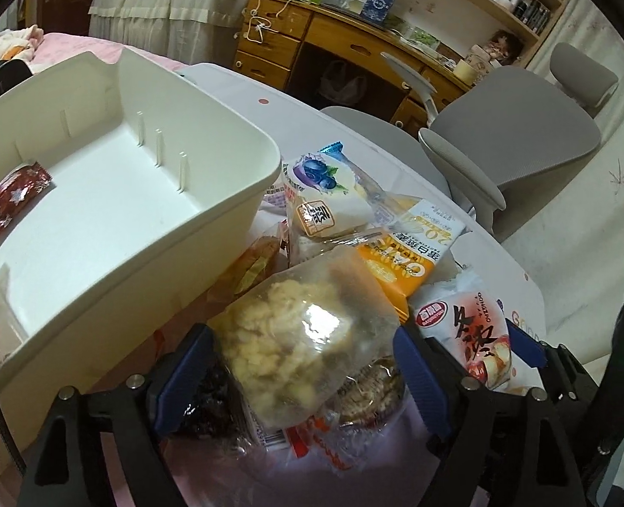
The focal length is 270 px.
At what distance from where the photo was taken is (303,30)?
2.726 feet

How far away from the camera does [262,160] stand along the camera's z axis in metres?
0.116

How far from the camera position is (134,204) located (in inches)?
6.46

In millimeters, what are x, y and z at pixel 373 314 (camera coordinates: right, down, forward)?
(28, 27, 117)

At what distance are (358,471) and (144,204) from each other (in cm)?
23.4

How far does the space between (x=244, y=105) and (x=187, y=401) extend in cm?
30.4

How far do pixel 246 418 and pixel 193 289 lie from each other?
0.250 ft

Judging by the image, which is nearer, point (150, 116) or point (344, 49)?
point (150, 116)

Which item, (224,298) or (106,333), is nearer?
(106,333)

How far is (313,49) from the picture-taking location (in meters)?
1.002

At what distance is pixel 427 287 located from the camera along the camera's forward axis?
0.161 meters

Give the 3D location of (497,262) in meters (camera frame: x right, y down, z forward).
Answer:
(0.244, 0.011, 0.292)

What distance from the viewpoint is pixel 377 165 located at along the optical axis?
0.962ft

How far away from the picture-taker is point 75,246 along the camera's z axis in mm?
132

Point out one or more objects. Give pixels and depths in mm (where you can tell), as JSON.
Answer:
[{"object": "smooth matt plastic bin", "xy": [136, 205], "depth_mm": 164}, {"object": "glossy clear-film snack bag", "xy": [297, 336]}]

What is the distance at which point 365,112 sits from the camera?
1345 millimetres

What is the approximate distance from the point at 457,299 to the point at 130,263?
17.9cm
